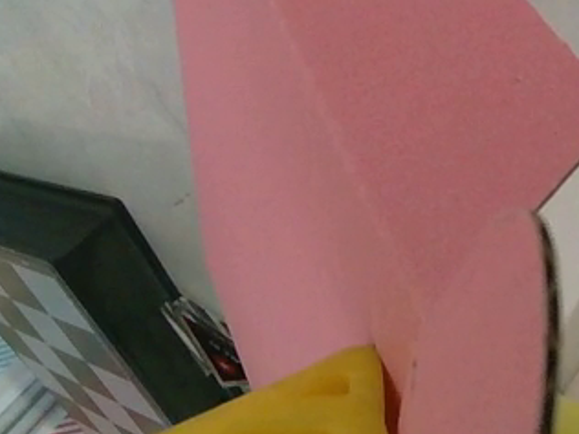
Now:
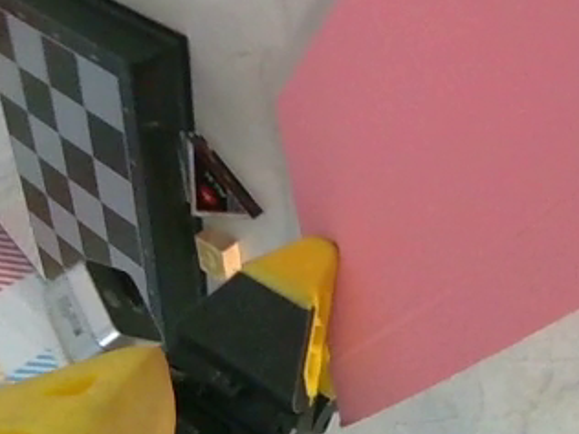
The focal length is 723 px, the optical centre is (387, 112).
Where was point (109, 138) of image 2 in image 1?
[85, 340]
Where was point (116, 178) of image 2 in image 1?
[115, 379]
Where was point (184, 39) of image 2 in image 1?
[117, 203]
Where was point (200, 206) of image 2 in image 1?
[224, 376]
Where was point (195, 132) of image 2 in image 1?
[180, 299]
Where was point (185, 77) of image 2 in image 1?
[139, 243]
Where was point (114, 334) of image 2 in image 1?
out of view
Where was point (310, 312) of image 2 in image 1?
out of view
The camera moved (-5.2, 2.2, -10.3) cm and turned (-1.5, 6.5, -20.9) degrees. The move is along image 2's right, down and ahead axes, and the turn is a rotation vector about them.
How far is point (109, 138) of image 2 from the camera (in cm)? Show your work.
Match in image 1: (85, 340)
Lens distortion: small
Without the rotation = (85, 340) rotated by (1.5, -6.5, 20.9) degrees = (-76, 189)
Parallax in x = -76 - 109 = -185 px
Pixels from centre = -76 - 387 = -463 px
Depth = (focal length * move right - pixels from centre * move ahead) / parallax = (723 * (-5.2) - (-463) * (-10.3)) / (-185) = (-3759.6 - 4768.9) / (-185) = -8528.5 / (-185) = 46.1 cm
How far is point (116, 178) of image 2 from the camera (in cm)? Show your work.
Match in image 1: (115, 379)
Lens distortion: small
Without the rotation = (115, 379) rotated by (1.5, -6.5, 20.9) degrees = (-59, 238)
Parallax in x = -59 - 116 = -175 px
Pixels from centre = -59 - 387 = -446 px
Depth = (focal length * move right - pixels from centre * move ahead) / parallax = (723 * (-5.2) - (-446) * (-10.3)) / (-175) = (-3759.6 - 4593.8) / (-175) = -8353.4 / (-175) = 47.7 cm
